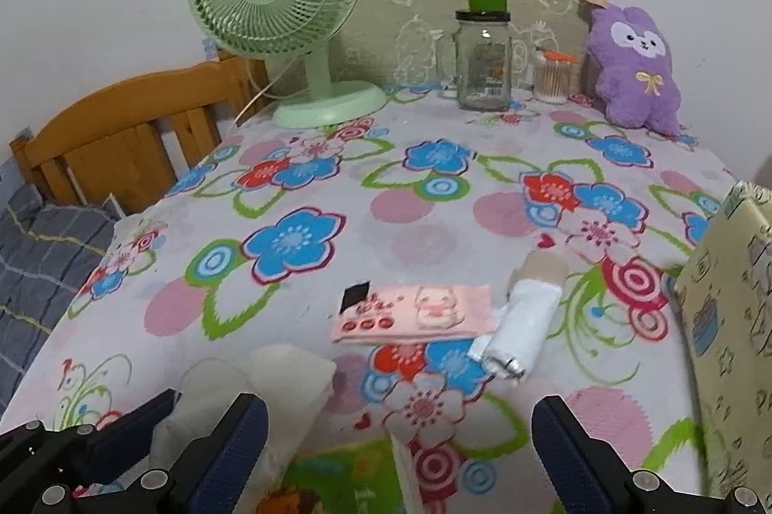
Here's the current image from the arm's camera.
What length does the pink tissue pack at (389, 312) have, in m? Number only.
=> 0.090
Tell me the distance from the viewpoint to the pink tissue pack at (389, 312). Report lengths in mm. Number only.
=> 221
